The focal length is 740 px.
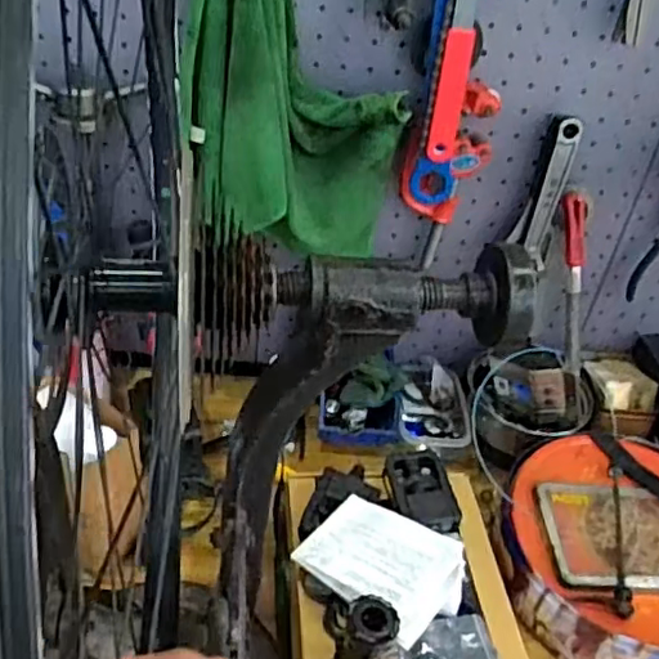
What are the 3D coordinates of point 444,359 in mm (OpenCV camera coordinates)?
(162, 42, 1049)

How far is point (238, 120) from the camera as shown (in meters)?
0.761

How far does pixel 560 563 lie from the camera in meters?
0.808

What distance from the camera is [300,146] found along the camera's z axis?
2.636 ft

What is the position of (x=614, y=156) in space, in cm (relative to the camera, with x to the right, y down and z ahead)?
(33.4, -20.3, 87.1)

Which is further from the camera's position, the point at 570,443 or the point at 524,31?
the point at 570,443

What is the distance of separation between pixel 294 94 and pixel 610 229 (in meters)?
0.435

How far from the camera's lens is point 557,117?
82.5 centimetres

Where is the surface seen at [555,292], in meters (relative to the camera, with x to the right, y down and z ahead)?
(0.289, -0.048, 0.955)

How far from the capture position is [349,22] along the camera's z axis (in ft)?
2.561

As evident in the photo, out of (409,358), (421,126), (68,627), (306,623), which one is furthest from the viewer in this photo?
(409,358)

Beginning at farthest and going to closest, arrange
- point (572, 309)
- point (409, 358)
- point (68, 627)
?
point (409, 358)
point (572, 309)
point (68, 627)

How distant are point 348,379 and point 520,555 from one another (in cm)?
31.2

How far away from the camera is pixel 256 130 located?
29.74 inches

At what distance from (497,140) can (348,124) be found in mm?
196

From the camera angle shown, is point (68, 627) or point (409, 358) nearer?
point (68, 627)

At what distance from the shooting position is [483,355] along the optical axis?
3.339 ft

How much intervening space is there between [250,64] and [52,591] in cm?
50.7

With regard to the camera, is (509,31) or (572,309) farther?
(572,309)

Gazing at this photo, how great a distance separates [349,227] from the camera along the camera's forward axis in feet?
2.846

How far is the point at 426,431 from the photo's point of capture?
1.032 m

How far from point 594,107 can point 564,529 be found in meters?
0.475

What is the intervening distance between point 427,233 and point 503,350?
0.619 ft
